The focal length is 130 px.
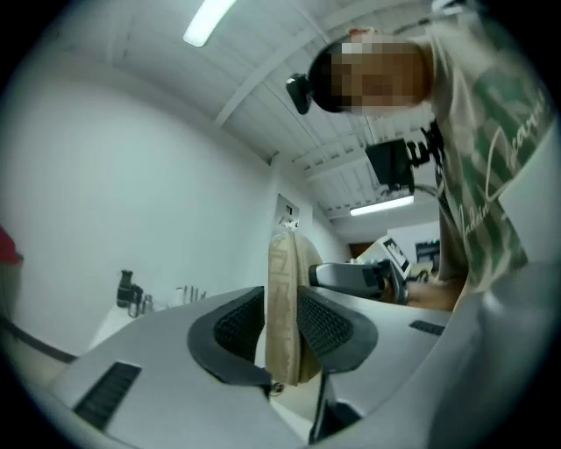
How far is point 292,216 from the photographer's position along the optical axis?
5.780 feet

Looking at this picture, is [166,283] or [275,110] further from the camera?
[275,110]

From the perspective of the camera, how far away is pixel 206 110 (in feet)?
3.706

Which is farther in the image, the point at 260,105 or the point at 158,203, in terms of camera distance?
the point at 260,105

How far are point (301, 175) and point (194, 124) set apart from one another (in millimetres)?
1638

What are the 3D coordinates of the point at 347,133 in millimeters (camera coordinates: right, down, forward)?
(882, -1182, 1440)

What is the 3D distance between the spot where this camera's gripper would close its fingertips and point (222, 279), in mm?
1262

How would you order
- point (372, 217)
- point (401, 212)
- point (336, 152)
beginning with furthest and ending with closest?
point (372, 217), point (401, 212), point (336, 152)

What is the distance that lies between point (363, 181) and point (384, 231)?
6.127ft

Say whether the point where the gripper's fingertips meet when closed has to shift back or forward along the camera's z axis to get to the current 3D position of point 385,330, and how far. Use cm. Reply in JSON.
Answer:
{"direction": "back", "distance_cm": 6.5}

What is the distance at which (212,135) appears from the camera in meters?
1.196

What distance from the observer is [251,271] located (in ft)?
4.199

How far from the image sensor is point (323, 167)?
6.579ft

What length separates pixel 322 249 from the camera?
290.3 centimetres

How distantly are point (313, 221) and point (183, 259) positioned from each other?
7.699 feet

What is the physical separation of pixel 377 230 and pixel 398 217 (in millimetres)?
680

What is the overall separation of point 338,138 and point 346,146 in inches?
7.55

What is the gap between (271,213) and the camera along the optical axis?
147.1 centimetres

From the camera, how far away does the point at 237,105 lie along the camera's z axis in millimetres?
1272

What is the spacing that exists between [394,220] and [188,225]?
13.176ft

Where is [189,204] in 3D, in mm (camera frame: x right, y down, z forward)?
(-780, -163, 1012)

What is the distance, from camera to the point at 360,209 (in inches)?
87.98

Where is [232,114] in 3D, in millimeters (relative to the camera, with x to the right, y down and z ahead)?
(-619, -1423, 1387)

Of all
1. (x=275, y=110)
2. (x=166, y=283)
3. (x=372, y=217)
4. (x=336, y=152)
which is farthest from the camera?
(x=372, y=217)

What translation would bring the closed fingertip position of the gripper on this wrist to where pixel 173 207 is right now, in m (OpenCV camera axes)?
(-0.881, -0.186, 0.798)

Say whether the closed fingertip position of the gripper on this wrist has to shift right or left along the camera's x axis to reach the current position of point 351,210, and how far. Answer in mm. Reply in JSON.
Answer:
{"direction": "right", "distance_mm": 1347}

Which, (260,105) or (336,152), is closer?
(260,105)
